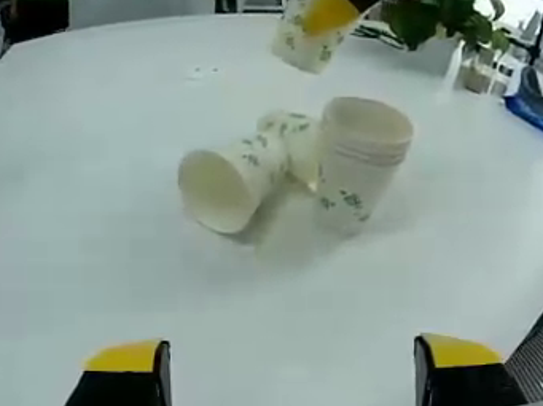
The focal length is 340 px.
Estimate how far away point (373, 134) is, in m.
0.277
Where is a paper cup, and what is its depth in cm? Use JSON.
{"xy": [226, 182], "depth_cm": 25.9}
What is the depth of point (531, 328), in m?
0.225
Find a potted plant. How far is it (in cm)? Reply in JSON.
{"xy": [446, 15], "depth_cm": 67.2}
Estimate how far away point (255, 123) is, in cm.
43.7
